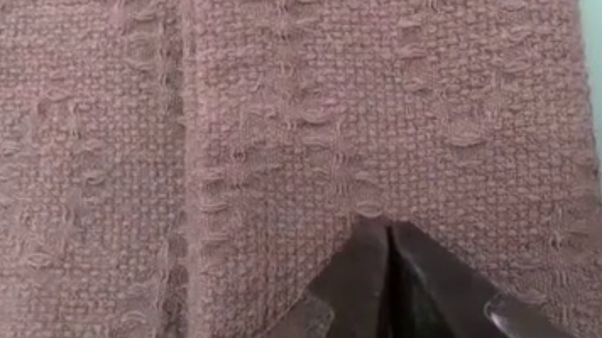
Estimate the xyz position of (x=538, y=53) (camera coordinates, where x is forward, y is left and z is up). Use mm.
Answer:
(109, -49, 24)

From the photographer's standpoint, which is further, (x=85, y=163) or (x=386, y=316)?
(x=85, y=163)

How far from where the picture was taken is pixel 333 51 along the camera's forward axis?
0.11 meters

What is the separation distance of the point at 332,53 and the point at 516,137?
0.04m

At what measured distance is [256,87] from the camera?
11.6 centimetres

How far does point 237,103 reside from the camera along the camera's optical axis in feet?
0.38

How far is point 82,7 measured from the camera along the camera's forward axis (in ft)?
0.41

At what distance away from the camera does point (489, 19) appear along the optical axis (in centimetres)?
11.1

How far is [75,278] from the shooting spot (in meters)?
0.12

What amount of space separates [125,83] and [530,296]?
96 mm

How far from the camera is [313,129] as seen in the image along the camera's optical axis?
114mm

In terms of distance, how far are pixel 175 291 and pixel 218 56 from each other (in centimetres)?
5.1

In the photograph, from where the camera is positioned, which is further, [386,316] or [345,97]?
[345,97]

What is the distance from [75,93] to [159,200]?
3.1 cm

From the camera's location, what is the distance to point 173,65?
12.2cm

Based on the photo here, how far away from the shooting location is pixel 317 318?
68 mm

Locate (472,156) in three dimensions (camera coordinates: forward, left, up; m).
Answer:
(0.109, -0.035, 0.003)

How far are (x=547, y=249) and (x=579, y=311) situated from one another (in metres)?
0.01

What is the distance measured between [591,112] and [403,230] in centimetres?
4.6

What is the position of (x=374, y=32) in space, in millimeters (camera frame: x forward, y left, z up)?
(114, -16, 29)

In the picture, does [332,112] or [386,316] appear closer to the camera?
[386,316]
